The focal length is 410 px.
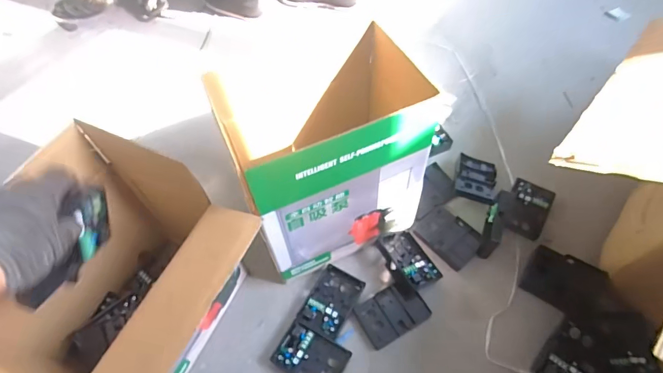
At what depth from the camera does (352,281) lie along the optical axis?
804 mm

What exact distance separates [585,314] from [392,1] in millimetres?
1010

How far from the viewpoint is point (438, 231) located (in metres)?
0.84

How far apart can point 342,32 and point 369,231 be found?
73.7 centimetres

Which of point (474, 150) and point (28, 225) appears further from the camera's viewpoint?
point (474, 150)

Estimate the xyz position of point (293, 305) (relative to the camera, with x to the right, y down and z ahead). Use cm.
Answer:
(-7.3, 23.0, 78.2)

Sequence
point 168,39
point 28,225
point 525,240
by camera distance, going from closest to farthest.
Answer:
point 28,225, point 525,240, point 168,39

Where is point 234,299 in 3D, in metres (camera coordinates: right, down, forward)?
(-0.192, 0.225, 0.809)

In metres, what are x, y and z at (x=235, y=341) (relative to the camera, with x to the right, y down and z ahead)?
(-0.180, 0.292, 0.766)

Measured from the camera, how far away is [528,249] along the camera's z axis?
832 mm

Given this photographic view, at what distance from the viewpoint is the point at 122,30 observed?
1.25 meters

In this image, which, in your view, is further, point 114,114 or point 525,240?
point 114,114

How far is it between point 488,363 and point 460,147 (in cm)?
47.1

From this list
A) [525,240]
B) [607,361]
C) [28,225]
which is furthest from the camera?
[525,240]

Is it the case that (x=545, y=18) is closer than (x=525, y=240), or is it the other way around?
(x=525, y=240)

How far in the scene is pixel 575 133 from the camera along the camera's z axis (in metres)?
0.69

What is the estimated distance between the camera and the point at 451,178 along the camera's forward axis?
35.30 inches

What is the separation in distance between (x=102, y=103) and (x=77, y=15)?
37.9 centimetres

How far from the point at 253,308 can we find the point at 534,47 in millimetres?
1032

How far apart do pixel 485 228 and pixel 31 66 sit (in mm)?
1318

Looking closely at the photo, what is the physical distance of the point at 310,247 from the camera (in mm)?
732

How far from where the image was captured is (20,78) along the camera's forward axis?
3.776 ft

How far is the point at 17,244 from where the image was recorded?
12.74 inches
